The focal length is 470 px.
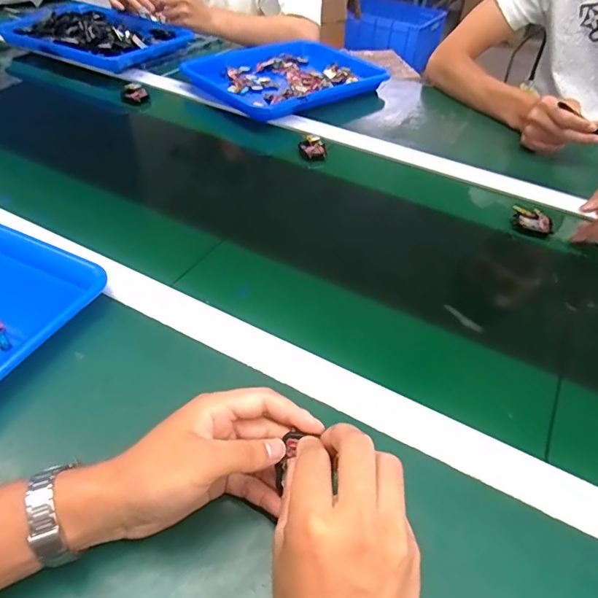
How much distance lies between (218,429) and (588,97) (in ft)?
3.000

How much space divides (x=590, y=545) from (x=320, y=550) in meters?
0.224

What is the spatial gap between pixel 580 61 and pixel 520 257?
1.223 ft

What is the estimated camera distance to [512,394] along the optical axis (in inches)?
16.20

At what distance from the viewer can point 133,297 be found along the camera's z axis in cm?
47.3

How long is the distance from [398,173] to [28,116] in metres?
0.711

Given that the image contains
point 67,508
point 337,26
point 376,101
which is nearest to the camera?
point 67,508

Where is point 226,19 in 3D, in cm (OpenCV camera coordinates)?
(-14.8, -56.9, 96.5)

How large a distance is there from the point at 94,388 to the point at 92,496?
0.466 feet

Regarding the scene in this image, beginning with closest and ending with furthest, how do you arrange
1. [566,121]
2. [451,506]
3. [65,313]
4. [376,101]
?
1. [451,506]
2. [65,313]
3. [566,121]
4. [376,101]

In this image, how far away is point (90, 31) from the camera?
34.48 inches

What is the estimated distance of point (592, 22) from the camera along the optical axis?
2.644 feet

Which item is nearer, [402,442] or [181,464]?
[181,464]

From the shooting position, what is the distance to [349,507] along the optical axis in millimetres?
232

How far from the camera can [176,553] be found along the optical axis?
313mm

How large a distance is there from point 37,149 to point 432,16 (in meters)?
2.200

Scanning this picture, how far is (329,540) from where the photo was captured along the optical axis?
0.733 feet

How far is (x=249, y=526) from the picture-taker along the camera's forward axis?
0.330m

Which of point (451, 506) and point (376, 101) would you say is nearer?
point (451, 506)

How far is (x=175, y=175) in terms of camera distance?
1378 mm

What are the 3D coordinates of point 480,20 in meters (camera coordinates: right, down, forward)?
(0.322, -0.495, 0.844)

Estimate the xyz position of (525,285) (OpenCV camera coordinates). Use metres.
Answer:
(0.484, -0.029, 1.014)

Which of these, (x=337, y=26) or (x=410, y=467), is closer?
(x=410, y=467)
